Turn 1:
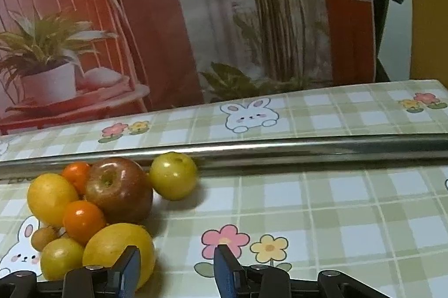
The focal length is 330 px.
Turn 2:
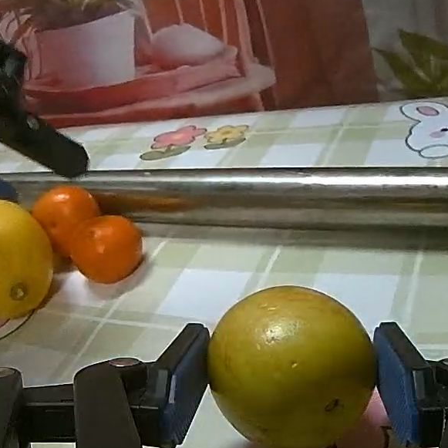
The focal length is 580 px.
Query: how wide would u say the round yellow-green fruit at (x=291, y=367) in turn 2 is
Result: A gripper closing on the round yellow-green fruit at (x=291, y=367) in turn 2 needs an opening of about 4.1 cm.
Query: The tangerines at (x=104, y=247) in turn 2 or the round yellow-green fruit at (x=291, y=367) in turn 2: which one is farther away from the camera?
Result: As for the tangerines at (x=104, y=247) in turn 2 and the round yellow-green fruit at (x=291, y=367) in turn 2, the farther away is the tangerines.
